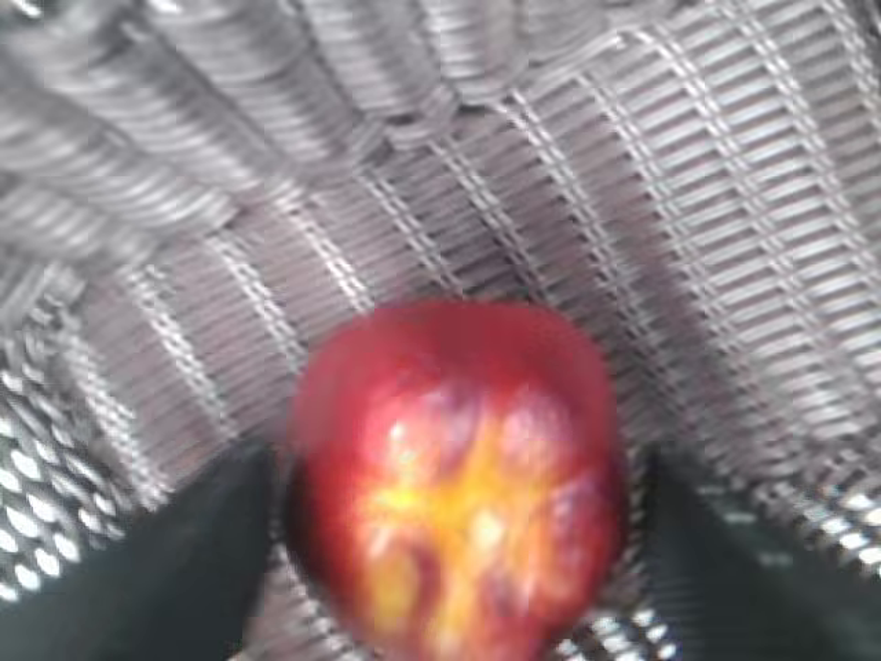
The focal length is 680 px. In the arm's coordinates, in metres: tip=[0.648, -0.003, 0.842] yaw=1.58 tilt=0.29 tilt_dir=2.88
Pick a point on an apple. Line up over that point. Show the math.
Apple: pixel (459, 481)
Going straight down, the gripper lands at: (456, 508)
Offset right in the image ≈ -0.002 m
Offset up in the image ≈ 0.014 m
Image right, in the arm's axes = (cos(yaw), sin(yaw)) = (cos(1.58), sin(1.58)) = (-0.009, 1.000)
Image up, in the arm's axes = (-sin(yaw), cos(yaw)) = (-1.000, -0.009)
Move = offset right * image right + offset up * image up = -0.002 * (-0.009, 1.000) + 0.014 * (-1.000, -0.009) = (-0.014, -0.002) m
Goal = tip + move = (0.648, -0.003) + (-0.014, -0.002) = (0.634, -0.005) m
Distance to move = sqrt((-0.014)^2 + (-0.002)^2) = 0.014 m
Lined up before moving (within 0.02 m)? 0.014 < 0.02, so yes
